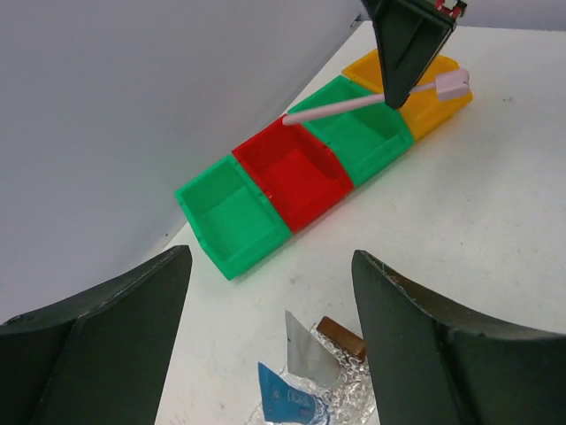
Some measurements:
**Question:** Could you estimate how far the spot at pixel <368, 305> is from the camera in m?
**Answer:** 0.120m

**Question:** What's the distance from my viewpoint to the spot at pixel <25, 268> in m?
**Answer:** 0.520m

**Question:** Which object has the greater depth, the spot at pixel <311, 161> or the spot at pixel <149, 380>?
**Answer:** The spot at pixel <311, 161>

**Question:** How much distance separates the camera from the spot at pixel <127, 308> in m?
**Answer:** 0.091m

